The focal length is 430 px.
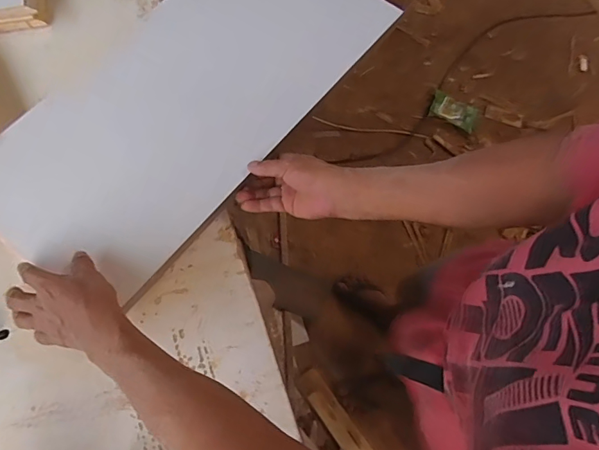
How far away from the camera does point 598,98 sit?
1607 millimetres

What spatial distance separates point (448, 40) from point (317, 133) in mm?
668

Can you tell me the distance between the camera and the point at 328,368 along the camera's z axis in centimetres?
124.2

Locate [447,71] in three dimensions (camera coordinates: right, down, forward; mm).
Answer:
(547, -571, 1643)

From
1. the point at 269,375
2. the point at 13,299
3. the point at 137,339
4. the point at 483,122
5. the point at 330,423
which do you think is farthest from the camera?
the point at 483,122

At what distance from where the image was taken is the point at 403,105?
158.5cm

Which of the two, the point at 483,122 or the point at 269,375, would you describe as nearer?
the point at 269,375

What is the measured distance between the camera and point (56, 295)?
401mm

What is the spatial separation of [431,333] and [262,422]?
277 millimetres

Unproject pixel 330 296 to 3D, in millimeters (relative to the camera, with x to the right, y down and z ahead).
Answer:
(90, 212, 1289)

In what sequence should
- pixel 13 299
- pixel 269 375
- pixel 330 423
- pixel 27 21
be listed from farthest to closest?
pixel 330 423 → pixel 27 21 → pixel 269 375 → pixel 13 299

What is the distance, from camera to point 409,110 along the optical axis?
5.185 feet

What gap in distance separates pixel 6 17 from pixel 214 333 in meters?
0.525

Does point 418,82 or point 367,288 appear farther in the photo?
point 418,82

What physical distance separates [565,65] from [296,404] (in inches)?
61.17

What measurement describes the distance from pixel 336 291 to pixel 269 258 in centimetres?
22.2

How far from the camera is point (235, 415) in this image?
0.321 metres

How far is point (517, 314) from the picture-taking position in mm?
326

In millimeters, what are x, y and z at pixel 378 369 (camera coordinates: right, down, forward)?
(223, 409, 1243)

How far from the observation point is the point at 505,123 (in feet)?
5.084

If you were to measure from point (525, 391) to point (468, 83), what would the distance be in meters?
1.576

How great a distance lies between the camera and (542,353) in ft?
0.893
